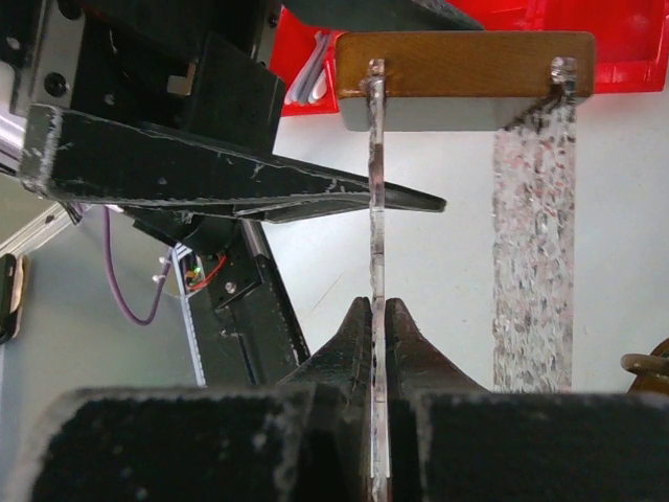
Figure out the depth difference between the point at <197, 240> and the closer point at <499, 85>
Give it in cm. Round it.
44
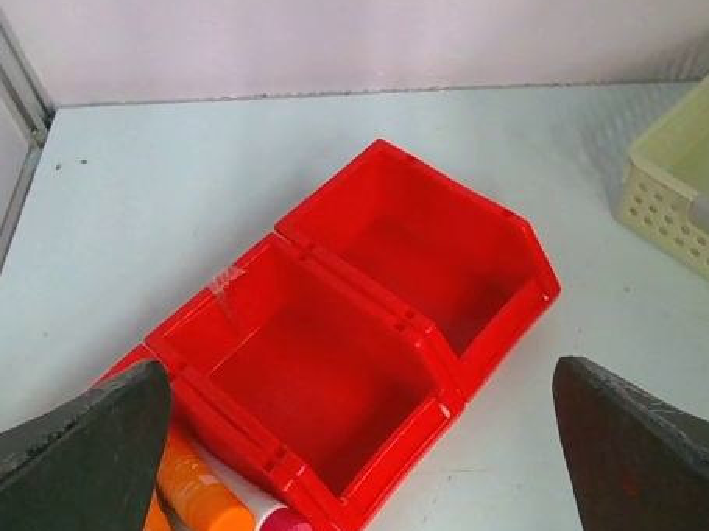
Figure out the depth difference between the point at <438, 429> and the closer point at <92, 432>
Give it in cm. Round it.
33
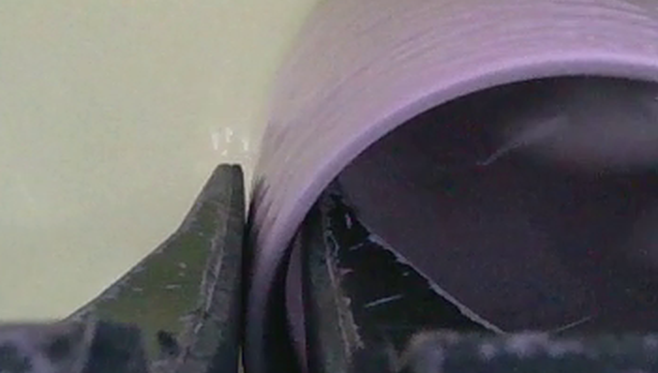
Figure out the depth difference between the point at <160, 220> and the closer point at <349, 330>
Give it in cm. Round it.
12
